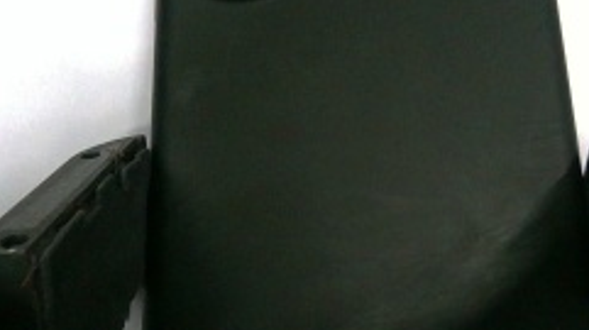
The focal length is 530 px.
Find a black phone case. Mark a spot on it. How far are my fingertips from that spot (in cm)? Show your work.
Where the fingertips would meet: pixel (360, 187), depth ≈ 11.4 cm
Black phone case: pixel (375, 309), depth ≈ 8.4 cm
Ahead = object depth - fingertip depth = 8.4 - 11.4 = -3.0 cm
Right of the fingertips ≈ 0.0 cm
Down from the fingertips ≈ 1.7 cm
Total distance = sqrt(ahead^2 + right^2 + down^2) = sqrt((-3.0)^2 + 0.0^2 + 1.7^2) = 3.4 cm
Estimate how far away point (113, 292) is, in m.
0.076
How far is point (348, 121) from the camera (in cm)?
9.0
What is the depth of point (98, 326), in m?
0.072
